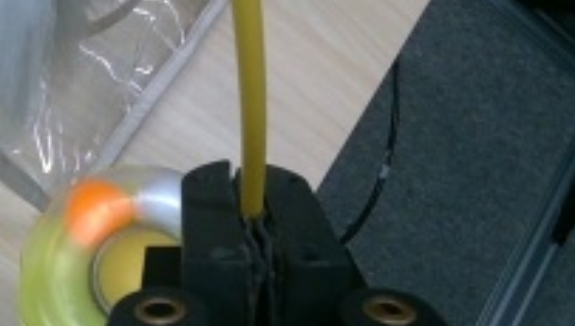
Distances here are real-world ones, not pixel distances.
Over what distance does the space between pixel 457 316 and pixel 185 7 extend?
94.0cm

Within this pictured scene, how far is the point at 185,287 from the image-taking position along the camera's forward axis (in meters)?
0.080

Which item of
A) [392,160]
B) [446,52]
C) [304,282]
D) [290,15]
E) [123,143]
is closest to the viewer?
[304,282]

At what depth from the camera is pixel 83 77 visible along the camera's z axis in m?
0.380

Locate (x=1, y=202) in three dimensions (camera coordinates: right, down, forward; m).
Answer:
(-0.173, 0.024, 0.350)

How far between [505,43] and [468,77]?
4.75 inches

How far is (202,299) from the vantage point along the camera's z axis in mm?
80

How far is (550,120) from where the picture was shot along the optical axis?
4.371ft

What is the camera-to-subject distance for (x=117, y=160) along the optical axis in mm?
381

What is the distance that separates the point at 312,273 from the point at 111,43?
1.133 feet

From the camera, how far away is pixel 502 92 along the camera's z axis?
4.267 ft

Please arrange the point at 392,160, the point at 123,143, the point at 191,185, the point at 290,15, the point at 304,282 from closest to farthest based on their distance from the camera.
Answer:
the point at 304,282 < the point at 191,185 < the point at 123,143 < the point at 290,15 < the point at 392,160

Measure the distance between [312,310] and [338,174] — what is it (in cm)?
105.8

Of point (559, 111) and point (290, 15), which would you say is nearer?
point (290, 15)

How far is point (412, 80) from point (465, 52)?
5.53 inches

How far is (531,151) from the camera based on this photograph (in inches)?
51.20

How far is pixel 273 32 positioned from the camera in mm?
439

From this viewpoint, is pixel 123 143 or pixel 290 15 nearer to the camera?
pixel 123 143

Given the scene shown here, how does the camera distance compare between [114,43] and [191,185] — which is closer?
[191,185]

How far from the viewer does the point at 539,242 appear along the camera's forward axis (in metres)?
1.272

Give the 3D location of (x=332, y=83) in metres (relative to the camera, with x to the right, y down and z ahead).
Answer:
(0.030, -0.056, 0.450)

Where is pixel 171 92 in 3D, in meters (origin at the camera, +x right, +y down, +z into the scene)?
(-0.077, -0.047, 0.402)
